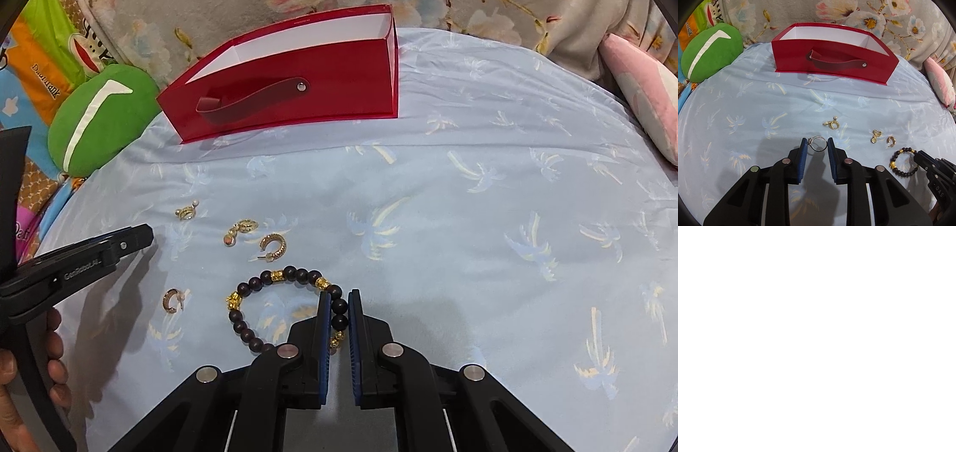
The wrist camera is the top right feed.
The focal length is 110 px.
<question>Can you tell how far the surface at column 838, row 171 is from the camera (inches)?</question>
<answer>3 in</answer>
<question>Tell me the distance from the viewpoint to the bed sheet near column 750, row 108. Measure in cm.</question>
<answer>17 cm</answer>
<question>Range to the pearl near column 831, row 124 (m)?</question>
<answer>0.16 m</answer>
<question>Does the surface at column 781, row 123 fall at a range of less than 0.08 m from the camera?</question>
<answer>no</answer>
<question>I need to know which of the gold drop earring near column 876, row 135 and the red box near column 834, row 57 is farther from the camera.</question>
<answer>the red box</answer>
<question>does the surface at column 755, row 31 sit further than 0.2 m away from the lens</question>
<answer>yes</answer>
